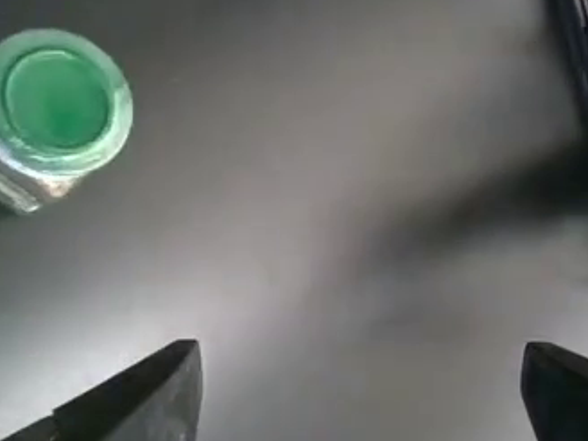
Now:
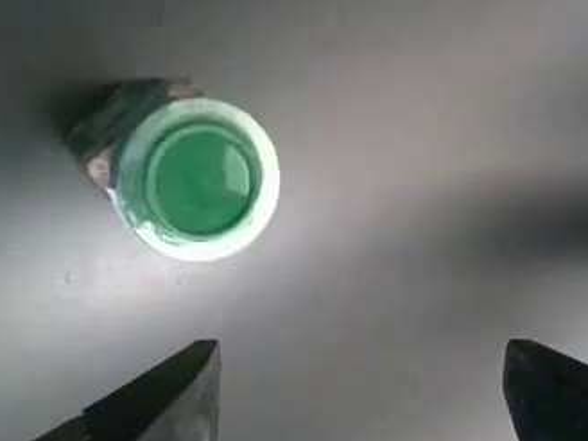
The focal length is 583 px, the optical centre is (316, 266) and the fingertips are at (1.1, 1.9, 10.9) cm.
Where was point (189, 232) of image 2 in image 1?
[52, 145]
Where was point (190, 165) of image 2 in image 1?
[44, 87]
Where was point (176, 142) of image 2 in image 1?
[27, 66]
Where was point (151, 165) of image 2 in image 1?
[7, 89]
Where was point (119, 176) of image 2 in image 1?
out of view
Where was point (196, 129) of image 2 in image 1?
[44, 54]
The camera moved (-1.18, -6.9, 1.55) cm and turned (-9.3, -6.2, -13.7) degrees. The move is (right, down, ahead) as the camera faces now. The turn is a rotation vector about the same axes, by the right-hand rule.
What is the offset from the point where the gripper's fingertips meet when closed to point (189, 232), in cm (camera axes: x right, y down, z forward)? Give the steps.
Same point in image 1: (52, 145)
Lens distortion: small
Corrected for the turn = (52, 145) rotated by (9.3, 6.2, 13.7) degrees = (159, -4)
Parallax in y = -4 − 232 = -236 px
Pixels from centre = -4 − 266 = -270 px
Depth = (focal length × move down − pixels from centre × move ahead) / parallax = (583 × (-6.9) − (-270) × 1.55) / (-236) = (-4022.7 − (-418.5)) / (-236) = -3604.2 / (-236) = 15.3 cm
Right of the camera = (x − centre x) × depth / focal length = (189 − 316) × 15.3 / 583 = -3.3 cm
Down from the camera = (y − centre y) × depth / focal length = (232 − 266) × 15.3 / 583 = -0.9 cm
Offset = (right, down, depth) − fingertips = (-3.3, -0.9, 15.3) − (1.1, 1.9, 10.9) = (-4.4, -2.8, 4.4) cm
Would the fingertips close on that exact spot? no
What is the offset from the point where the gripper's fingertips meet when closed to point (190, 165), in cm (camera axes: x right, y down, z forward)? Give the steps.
Same point in image 1: (44, 87)
Lens distortion: small
Corrected for the turn = (44, 87) rotated by (9.3, 6.2, 13.7) degrees = (162, -68)
Parallax in y = -68 − 165 = -233 px
Pixels from centre = -68 − 266 = -334 px
Depth = (focal length × move down − pixels from centre × move ahead) / parallax = (583 × (-6.9) − (-334) × 1.55) / (-233) = (-4022.7 − (-517.7)) / (-233) = -3505 / (-233) = 15.0 cm
Right of the camera = (x − centre x) × depth / focal length = (190 − 316) × 15.0 / 583 = -3.2 cm
Down from the camera = (y − centre y) × depth / focal length = (165 − 266) × 15.0 / 583 = -2.6 cm
Offset = (right, down, depth) − fingertips = (-3.2, -2.6, 15.0) − (1.1, 1.9, 10.9) = (-4.3, -4.5, 4.1) cm
Would the fingertips close on that exact spot? no
